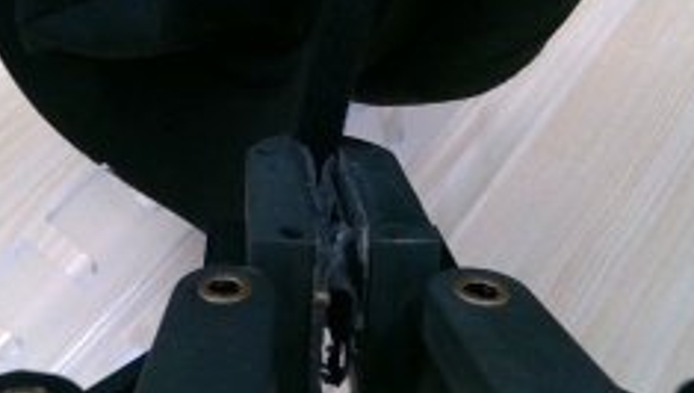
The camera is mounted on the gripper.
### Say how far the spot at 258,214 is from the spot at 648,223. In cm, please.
22.3

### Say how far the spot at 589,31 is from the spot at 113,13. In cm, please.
25.5

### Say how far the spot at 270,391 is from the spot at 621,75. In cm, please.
29.3

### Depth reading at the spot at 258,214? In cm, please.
8.5

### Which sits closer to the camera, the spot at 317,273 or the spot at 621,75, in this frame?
spot at 317,273

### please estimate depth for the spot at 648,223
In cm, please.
26.8

